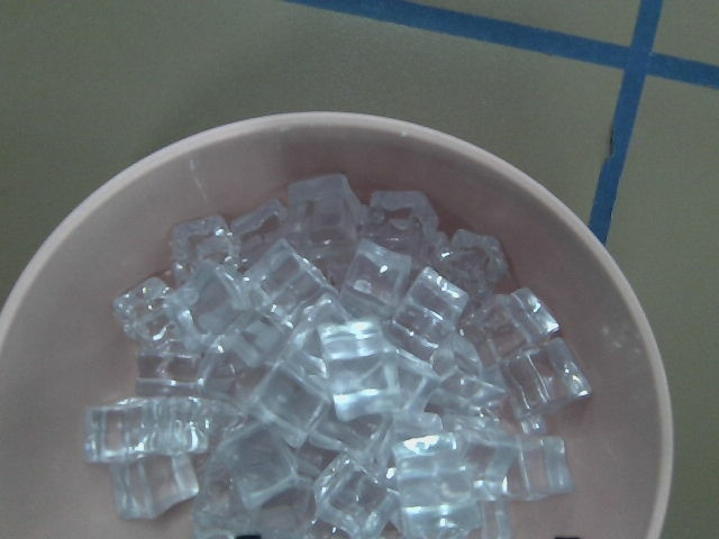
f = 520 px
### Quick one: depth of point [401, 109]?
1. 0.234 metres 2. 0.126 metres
1

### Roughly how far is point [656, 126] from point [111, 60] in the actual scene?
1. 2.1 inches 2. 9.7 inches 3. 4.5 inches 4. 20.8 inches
2

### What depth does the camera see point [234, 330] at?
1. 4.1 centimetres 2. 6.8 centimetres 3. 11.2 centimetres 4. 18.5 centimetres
4

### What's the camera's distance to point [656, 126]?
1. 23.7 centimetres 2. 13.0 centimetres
1

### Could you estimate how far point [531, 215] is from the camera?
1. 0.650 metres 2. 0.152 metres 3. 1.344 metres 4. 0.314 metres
2

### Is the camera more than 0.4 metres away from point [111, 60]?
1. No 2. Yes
1

